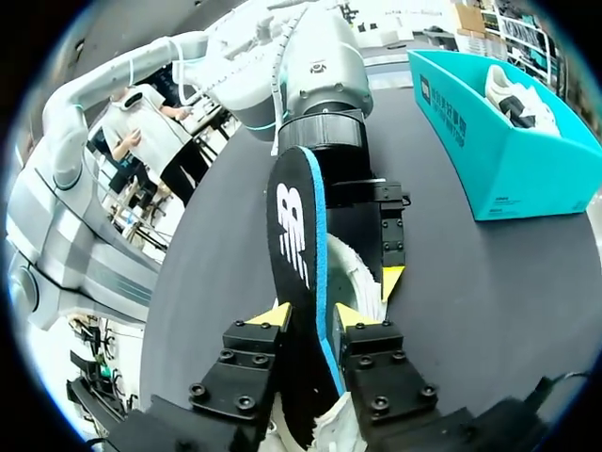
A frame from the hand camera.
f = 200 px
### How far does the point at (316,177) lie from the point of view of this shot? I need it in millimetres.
91

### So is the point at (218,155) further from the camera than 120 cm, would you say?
no

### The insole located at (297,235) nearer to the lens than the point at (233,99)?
yes

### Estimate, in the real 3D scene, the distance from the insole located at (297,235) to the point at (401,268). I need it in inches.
4.3

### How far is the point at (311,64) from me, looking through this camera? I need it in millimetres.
147

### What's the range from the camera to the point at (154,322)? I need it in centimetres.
31.7

